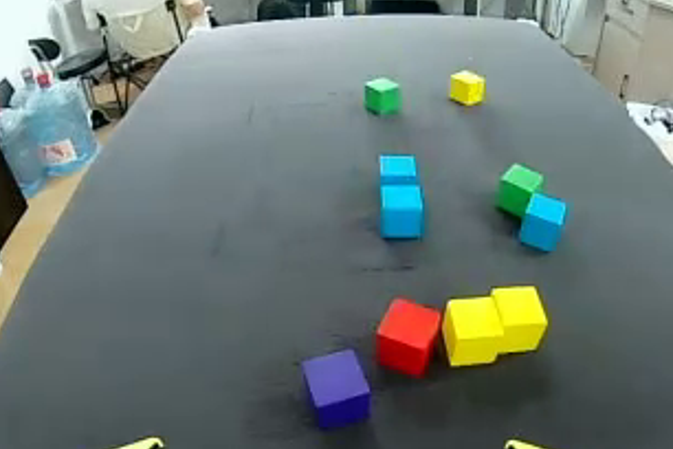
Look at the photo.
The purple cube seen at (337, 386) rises 29 mm from the table.
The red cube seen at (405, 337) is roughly 33 mm across.
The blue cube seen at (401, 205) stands 30 mm high.
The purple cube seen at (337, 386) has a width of 31 mm.
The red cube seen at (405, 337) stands 29 mm high.
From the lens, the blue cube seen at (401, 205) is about 344 mm away.
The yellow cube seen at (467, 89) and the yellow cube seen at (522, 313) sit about 338 mm from each other.
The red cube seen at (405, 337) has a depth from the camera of 263 mm.
